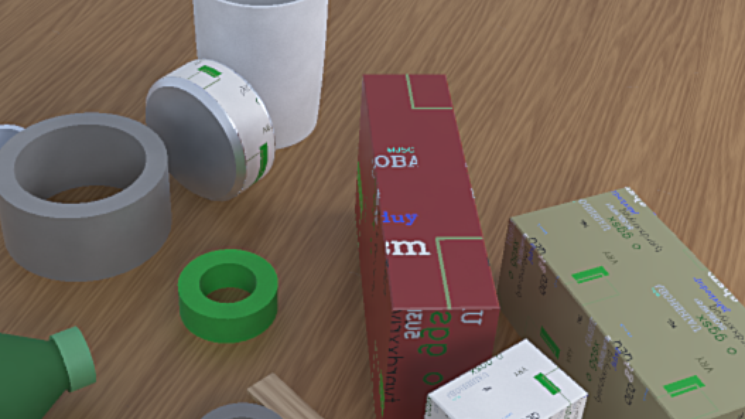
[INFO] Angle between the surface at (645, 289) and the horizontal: 0 deg
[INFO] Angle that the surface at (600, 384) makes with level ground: 90 deg
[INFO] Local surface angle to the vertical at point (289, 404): 90 deg
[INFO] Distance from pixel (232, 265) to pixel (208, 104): 96 mm
